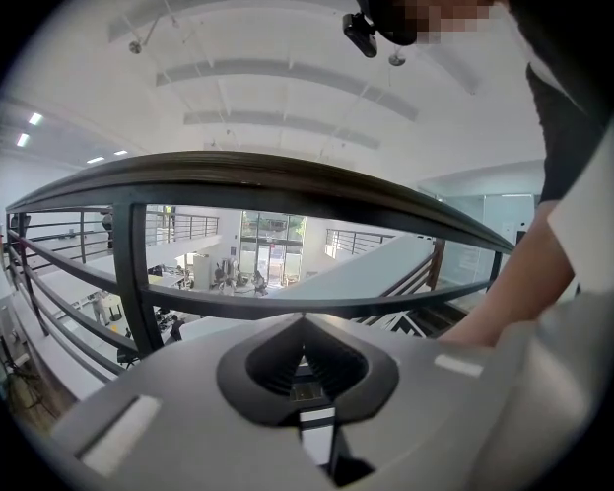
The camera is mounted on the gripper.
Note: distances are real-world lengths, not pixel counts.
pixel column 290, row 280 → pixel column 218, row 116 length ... 7.72 m.
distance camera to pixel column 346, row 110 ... 2.57 m.
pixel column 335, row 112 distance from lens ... 2.69 m.
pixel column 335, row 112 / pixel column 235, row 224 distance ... 6.48 m.
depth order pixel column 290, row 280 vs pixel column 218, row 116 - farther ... Pixel column 290, row 280.
